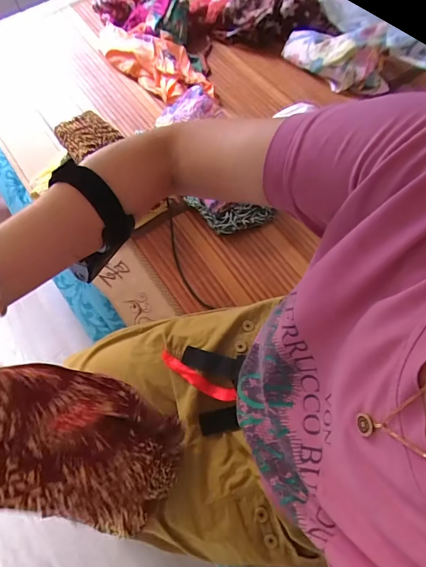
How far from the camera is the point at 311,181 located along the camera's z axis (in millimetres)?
257

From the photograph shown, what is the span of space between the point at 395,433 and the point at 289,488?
13.9 cm

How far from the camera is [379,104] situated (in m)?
0.241

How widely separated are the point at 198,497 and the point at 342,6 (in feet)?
4.480

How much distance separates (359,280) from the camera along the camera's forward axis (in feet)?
0.823

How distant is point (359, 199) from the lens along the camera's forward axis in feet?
0.777

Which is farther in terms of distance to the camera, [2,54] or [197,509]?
[2,54]

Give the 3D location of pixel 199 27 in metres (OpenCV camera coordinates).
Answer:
(-0.038, -0.734, 1.057)

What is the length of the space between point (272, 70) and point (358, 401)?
960 mm

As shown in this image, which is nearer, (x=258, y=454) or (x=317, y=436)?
(x=317, y=436)

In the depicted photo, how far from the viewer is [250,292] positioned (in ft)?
2.472

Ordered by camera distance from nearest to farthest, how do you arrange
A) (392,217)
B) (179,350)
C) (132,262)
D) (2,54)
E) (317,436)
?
(392,217) → (317,436) → (179,350) → (132,262) → (2,54)

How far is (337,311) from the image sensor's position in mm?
271

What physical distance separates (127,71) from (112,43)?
78mm

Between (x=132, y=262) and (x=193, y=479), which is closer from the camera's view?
(x=193, y=479)

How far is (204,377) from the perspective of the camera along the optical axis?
56.6cm

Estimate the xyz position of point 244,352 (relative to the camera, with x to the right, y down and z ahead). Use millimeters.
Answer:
(50, 109, 582)

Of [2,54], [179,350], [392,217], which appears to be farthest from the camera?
[2,54]

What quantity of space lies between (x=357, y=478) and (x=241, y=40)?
44.45 inches

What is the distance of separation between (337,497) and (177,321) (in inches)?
16.55

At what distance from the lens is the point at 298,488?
323 mm

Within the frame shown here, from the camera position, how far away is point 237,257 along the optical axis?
76.6 cm

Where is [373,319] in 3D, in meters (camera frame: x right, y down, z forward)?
(0.107, 0.024, 0.244)
